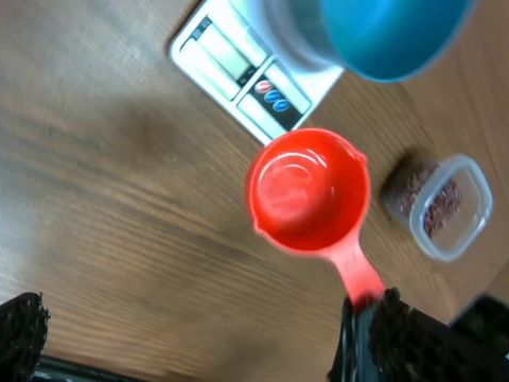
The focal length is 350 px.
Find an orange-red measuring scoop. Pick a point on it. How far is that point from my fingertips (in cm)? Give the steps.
Where the fingertips would meet: at (210, 313), depth ≈ 9.5 cm
Orange-red measuring scoop: at (309, 185), depth ≈ 19.1 cm
Forward = object depth − fingertip depth = 19.1 − 9.5 = 9.6 cm
Right of the fingertips ≈ 5.4 cm
Down from the fingertips ≈ -3.7 cm
Distance = √(forward² + right² + down²) = √(9.6² + 5.4² + (-3.7)²) = 11.6 cm
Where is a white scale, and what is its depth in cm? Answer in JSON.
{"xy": [242, 53], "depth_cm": 30.0}
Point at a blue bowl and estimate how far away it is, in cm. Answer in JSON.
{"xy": [384, 37], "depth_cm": 31.8}
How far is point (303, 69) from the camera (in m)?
0.33
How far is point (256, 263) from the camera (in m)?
0.43
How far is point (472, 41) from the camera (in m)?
0.46
